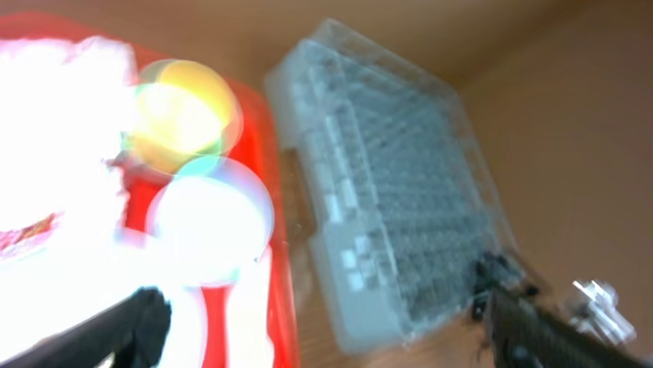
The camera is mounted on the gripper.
the red tray @ [31, 25] lateral offset from jaws = 28.8 cm to the left
TCP vertical move in camera frame for the red tray @ [31, 25] = up
the red tray @ [31, 25] offset from the jaw tips along pointing direction = 28.3 cm
